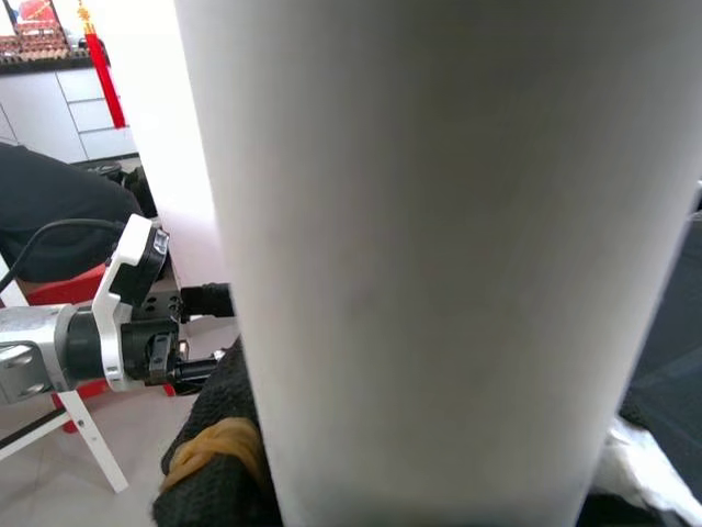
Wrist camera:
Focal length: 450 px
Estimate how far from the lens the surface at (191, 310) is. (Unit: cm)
It's about 33.1 cm away.

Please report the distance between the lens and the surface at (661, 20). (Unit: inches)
About 1.8 in.

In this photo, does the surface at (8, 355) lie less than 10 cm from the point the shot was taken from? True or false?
False.

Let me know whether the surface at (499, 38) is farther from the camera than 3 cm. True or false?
True.

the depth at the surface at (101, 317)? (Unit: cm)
It's 28.1 cm away.

